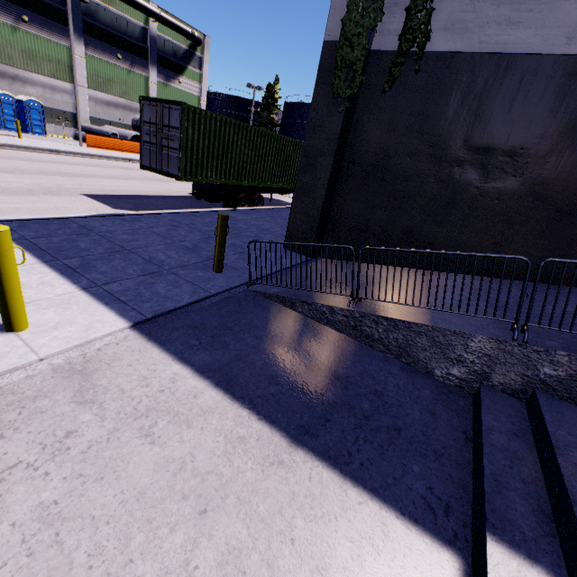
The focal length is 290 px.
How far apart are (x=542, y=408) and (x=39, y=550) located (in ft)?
15.0

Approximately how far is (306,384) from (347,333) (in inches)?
58.3

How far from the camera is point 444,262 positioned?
684 centimetres

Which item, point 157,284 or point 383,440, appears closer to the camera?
point 383,440

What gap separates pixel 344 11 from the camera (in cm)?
618

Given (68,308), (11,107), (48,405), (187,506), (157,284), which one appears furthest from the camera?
(11,107)

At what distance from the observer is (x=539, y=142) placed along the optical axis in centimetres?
549

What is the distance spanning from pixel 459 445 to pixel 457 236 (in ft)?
16.2

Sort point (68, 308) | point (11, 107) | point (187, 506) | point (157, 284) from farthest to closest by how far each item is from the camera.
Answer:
1. point (11, 107)
2. point (157, 284)
3. point (68, 308)
4. point (187, 506)

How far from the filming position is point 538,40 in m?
5.16

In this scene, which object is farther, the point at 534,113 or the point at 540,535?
the point at 534,113

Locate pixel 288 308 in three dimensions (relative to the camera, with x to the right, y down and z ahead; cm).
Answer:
(-1, 37, 520)

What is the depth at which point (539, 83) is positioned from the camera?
5289mm

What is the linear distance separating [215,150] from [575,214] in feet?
34.7

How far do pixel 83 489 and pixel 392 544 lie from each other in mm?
2300

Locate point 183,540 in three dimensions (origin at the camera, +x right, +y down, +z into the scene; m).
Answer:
(-0.70, 1.68, 1.93)

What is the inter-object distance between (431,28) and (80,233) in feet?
28.2

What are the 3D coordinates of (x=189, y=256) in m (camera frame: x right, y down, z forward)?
(-2.21, -0.72, 6.46)

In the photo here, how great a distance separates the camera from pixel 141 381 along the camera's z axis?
10.0ft

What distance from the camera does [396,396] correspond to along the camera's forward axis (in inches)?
143

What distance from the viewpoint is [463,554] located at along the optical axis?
7.15 ft

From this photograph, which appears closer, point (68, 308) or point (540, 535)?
point (540, 535)

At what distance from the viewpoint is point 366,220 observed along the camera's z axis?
24.7 ft
